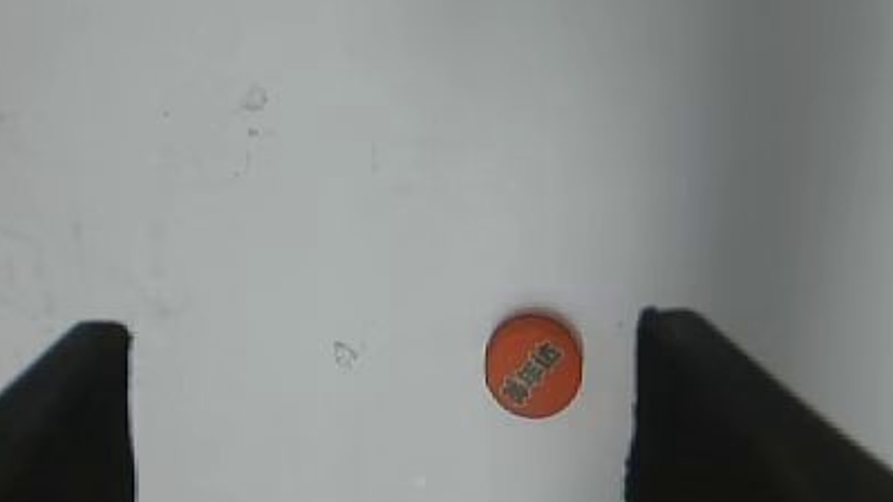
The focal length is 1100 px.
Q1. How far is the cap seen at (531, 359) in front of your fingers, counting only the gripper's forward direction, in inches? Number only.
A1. 6.9

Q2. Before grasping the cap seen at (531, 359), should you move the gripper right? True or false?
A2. True.

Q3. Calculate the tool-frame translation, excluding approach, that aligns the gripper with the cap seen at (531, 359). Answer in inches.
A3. right 1.9 / down 4.5

